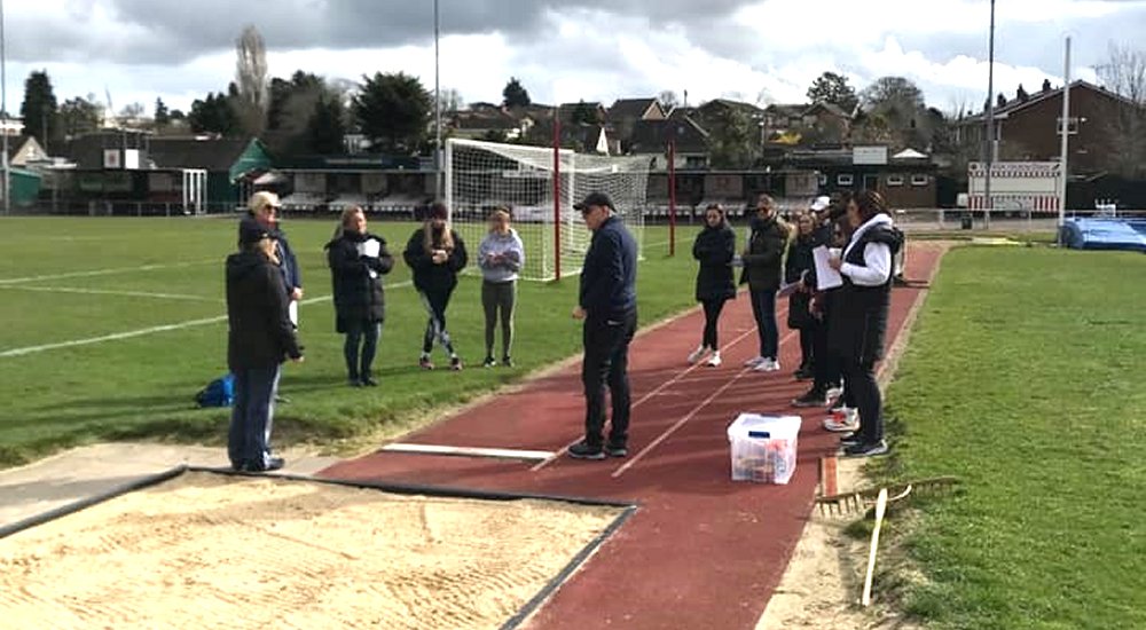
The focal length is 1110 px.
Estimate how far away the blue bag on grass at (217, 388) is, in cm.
988.3
